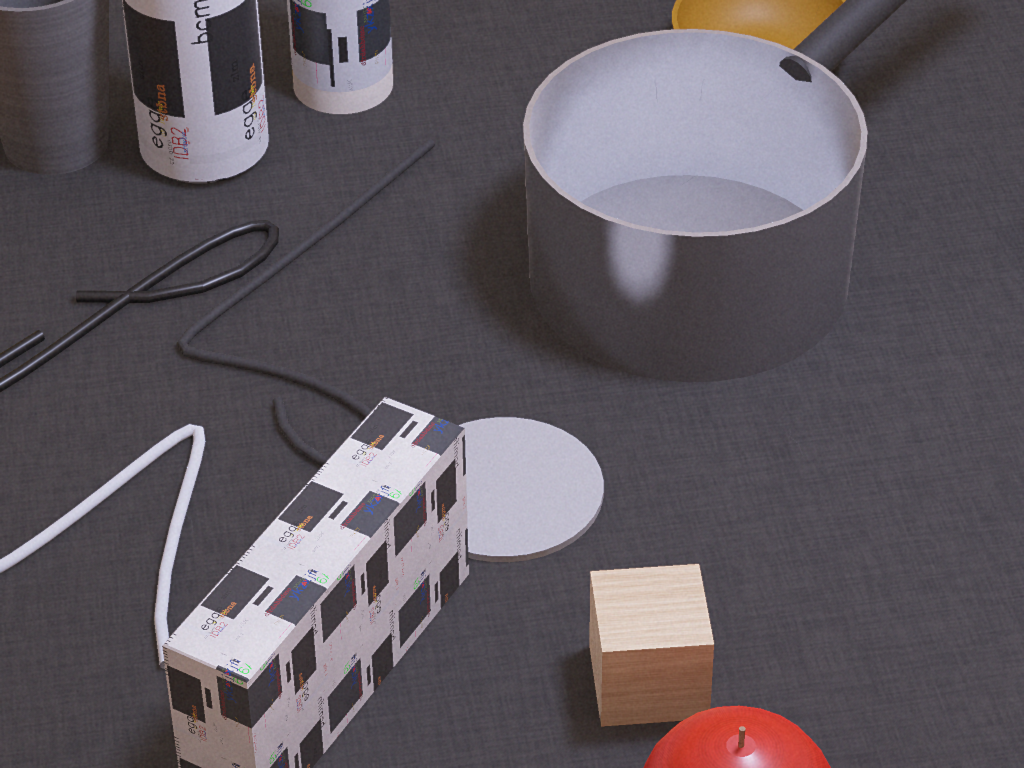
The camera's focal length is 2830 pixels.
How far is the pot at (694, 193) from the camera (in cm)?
139.0
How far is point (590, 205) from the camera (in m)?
1.502
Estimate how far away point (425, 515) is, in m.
1.237
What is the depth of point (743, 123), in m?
1.491
